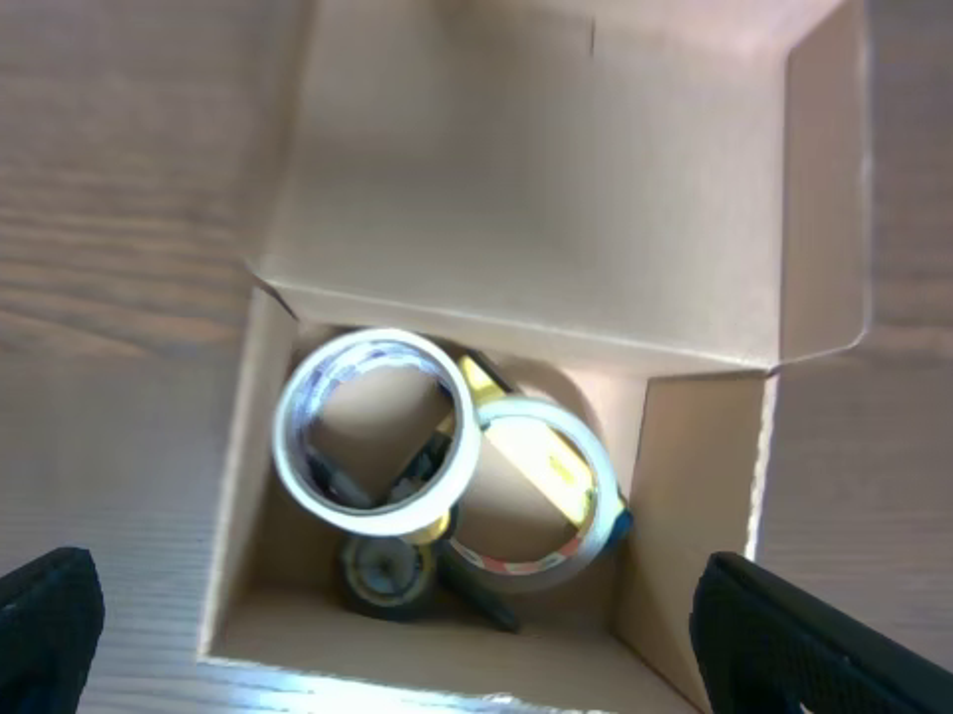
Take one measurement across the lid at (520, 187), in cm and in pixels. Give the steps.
Actual span ≈ 20.3 cm
Opposite edges: (272, 187), (868, 187)
Span in pixels = 868 − 272 = 596 px
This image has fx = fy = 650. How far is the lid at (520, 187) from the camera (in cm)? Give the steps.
Distance from the camera = focal length × actual span / span in pixels = 650 × 20.3 / 596 = 22.1 cm
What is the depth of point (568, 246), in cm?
23.7
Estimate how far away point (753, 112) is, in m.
0.247
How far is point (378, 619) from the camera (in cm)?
28.9
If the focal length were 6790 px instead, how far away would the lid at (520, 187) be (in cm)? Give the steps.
Distance from the camera = focal length × actual span / span in pixels = 6790 × 20.3 / 596 = 231.3 cm
